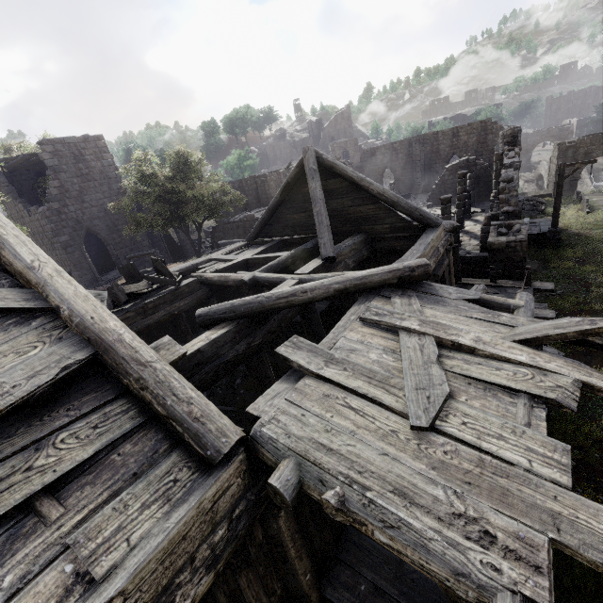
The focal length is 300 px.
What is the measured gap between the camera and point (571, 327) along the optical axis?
4125 mm

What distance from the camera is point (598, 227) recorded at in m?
19.3

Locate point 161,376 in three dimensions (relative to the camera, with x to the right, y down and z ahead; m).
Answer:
(-1.54, 0.83, 3.32)

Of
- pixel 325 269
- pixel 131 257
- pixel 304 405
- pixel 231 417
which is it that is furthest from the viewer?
pixel 131 257

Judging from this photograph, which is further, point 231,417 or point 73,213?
point 73,213

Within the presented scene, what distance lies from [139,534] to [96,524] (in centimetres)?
36

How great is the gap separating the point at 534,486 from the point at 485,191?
32.6 m

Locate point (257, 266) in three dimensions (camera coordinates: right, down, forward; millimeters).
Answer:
(-1646, -1328, 11328)

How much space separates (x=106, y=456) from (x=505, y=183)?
18.2 metres

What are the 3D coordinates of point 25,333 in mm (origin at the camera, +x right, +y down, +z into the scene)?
(-3096, 355, 3387)

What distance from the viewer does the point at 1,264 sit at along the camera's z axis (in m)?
4.06

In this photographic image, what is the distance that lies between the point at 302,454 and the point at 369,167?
45022 millimetres

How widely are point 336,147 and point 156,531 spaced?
241 ft

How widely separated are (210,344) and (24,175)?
27.7m

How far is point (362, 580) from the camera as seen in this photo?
171 inches

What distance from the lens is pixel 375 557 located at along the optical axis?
14.8 ft

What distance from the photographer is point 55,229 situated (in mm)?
19906

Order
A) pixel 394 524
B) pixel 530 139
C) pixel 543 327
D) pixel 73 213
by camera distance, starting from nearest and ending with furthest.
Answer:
pixel 394 524, pixel 543 327, pixel 73 213, pixel 530 139

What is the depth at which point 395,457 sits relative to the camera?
117 inches

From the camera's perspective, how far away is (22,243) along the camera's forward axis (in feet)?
13.4

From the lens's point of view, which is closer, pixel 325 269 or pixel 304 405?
pixel 304 405

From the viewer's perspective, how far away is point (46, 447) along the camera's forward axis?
280 centimetres

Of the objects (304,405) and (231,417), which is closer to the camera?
(304,405)
